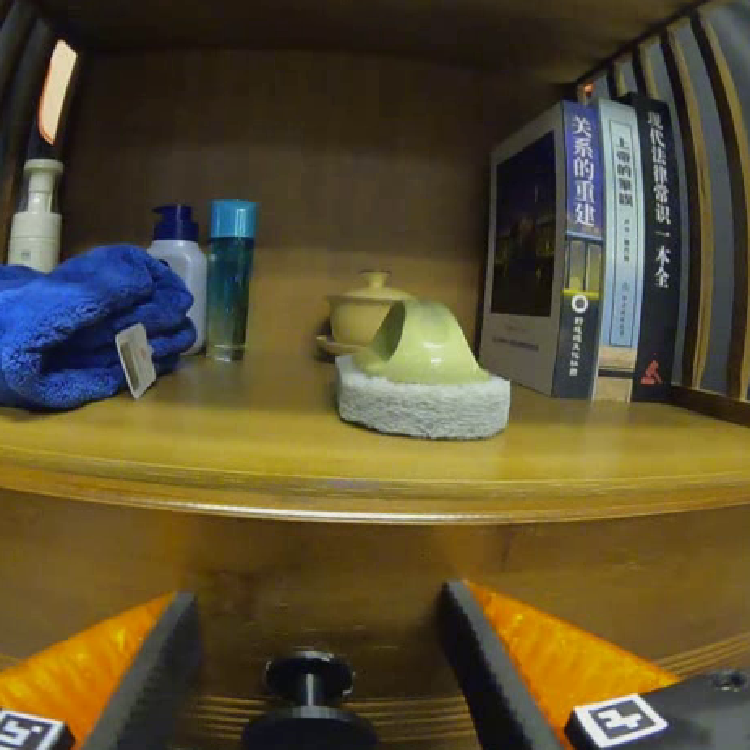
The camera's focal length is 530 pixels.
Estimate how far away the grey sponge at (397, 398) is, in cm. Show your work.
Real size ~ 7.5 cm
Endpoints: (337, 390), (507, 413)
Size in the image = sqrt((507 - 337)**2 + (413 - 390)**2) = 172 px
Depth = focal length * real size / size in the image = 530 * 7.5 / 172 = 23.1 cm
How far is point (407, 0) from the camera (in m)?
0.35
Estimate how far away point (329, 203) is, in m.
0.50
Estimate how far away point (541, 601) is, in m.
0.15
